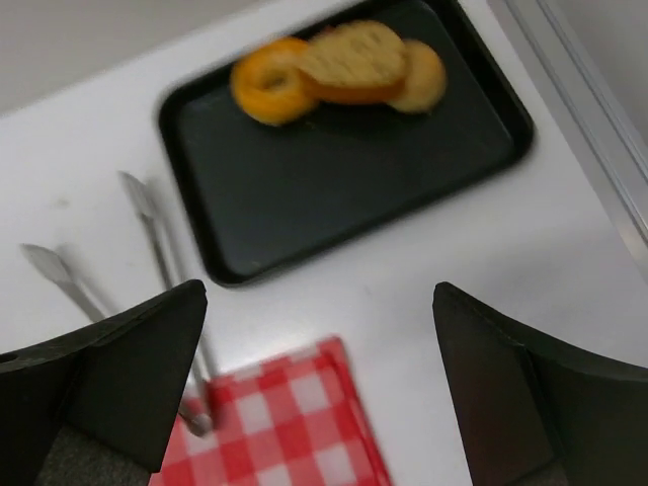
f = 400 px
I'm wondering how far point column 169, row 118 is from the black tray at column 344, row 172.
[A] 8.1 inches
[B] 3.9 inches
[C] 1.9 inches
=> A
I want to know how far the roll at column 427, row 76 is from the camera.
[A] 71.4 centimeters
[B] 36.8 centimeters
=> B
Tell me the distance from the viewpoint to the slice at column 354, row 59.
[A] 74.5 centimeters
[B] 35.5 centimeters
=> B
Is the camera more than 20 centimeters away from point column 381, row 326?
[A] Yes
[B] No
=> A
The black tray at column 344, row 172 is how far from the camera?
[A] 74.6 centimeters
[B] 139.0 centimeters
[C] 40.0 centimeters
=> C
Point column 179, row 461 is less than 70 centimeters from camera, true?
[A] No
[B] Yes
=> B
